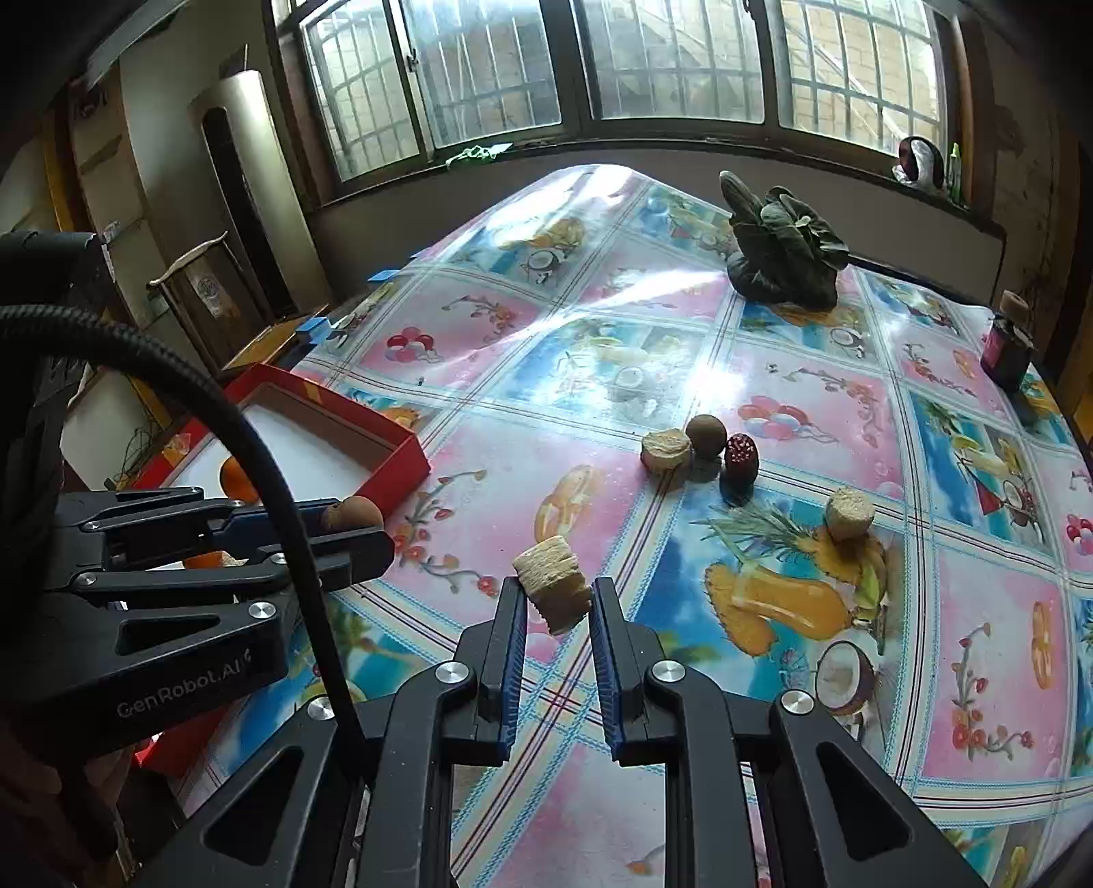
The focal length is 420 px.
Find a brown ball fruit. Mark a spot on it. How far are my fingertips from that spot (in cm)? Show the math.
Where the fingertips would meet: pixel (553, 602), depth ≈ 12.9 cm
Brown ball fruit: pixel (708, 433), depth ≈ 20.8 cm
Forward = object depth - fingertip depth = 20.8 - 12.9 = 7.9 cm
Right of the fingertips ≈ 8.1 cm
Down from the fingertips ≈ -6.4 cm
Straight-line distance = sqrt(forward^2 + right^2 + down^2) = sqrt(7.9^2 + 8.1^2 + (-6.4)^2) = 13.0 cm
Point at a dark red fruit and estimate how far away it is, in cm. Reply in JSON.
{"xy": [742, 454], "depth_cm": 19.6}
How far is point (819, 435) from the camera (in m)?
0.216
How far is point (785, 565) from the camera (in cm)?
17.1
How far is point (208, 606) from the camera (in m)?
0.070
